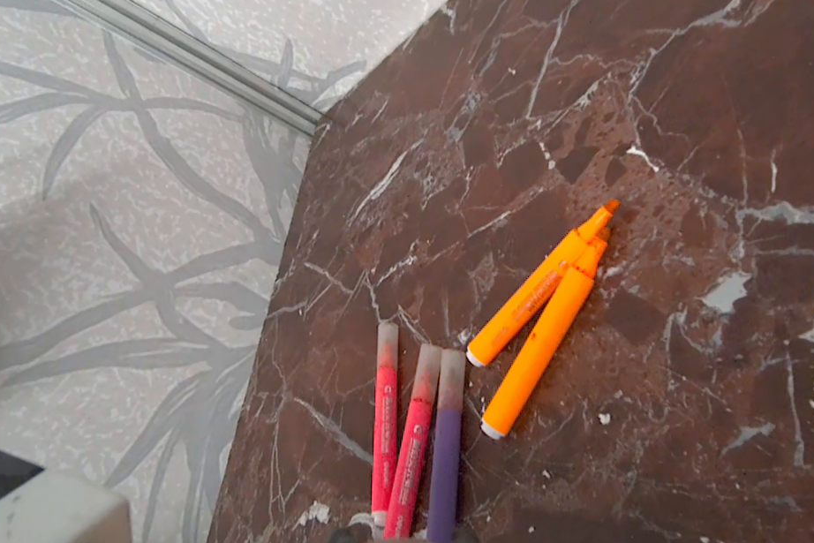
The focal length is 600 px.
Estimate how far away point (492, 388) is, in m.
0.355
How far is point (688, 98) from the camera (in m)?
0.316
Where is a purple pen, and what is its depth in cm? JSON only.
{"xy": [448, 426], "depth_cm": 35.7}
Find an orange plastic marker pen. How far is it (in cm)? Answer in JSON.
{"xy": [560, 312], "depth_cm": 31.8}
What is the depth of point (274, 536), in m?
0.498
